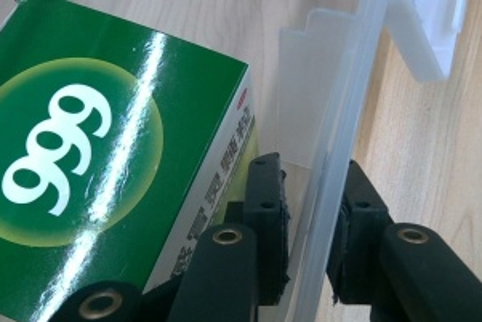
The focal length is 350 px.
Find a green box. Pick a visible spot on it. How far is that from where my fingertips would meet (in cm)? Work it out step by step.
Where the fingertips would meet: pixel (308, 198), depth ~ 11.2 cm
Green box: pixel (96, 116), depth ~ 9.5 cm
Ahead = object depth - fingertip depth = 9.5 - 11.2 = -1.7 cm
Right of the fingertips ~ -6.0 cm
Down from the fingertips ~ -2.3 cm
Total distance = sqrt(ahead**2 + right**2 + down**2) = sqrt((-1.7)**2 + (-6.0)**2 + (-2.3)**2) = 6.6 cm
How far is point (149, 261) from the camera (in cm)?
8.7
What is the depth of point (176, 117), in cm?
9.6
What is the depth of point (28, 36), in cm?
10.2
